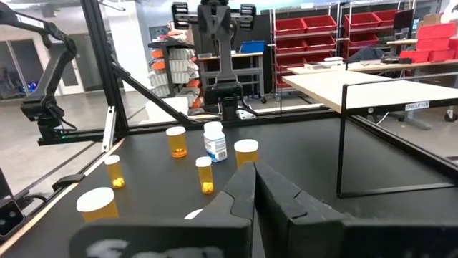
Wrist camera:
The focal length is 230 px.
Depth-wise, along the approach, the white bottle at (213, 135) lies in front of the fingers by 380 mm.
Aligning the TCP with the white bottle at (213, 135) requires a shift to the left.
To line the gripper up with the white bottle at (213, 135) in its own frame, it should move 48 mm left and 135 mm down.
